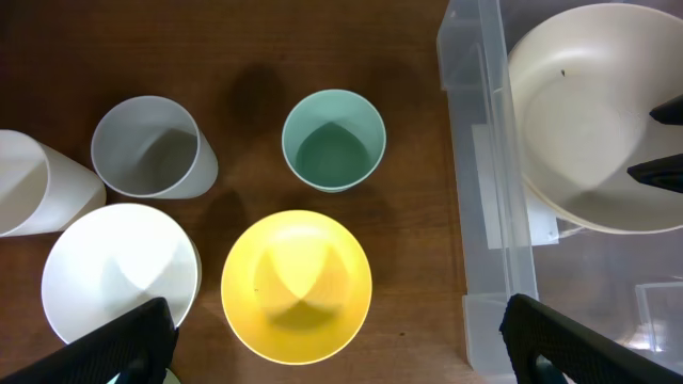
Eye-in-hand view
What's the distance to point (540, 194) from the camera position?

About 0.294 m.

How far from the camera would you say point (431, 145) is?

About 0.348 m.

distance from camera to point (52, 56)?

About 0.346 m.

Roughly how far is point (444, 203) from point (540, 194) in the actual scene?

About 0.083 m.

